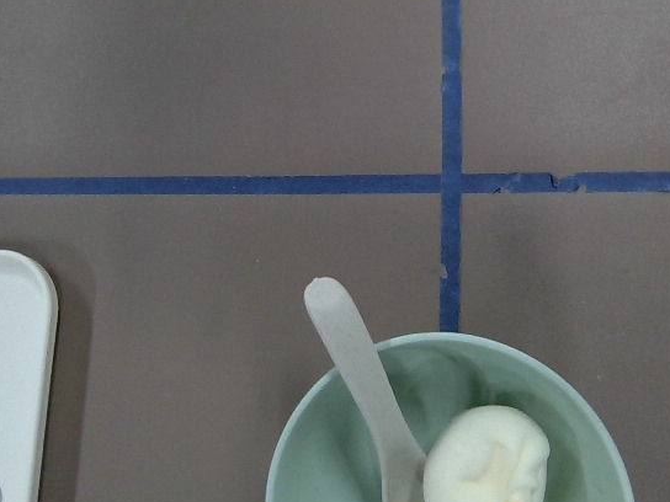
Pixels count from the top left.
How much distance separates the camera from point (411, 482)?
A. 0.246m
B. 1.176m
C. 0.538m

A

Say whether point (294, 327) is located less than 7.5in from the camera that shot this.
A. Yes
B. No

B

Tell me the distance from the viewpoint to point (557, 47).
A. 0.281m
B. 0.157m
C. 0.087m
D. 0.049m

A

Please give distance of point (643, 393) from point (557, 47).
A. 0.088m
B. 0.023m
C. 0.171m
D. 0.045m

C

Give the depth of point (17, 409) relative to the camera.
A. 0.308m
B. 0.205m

A

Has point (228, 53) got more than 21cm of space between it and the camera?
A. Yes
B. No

A

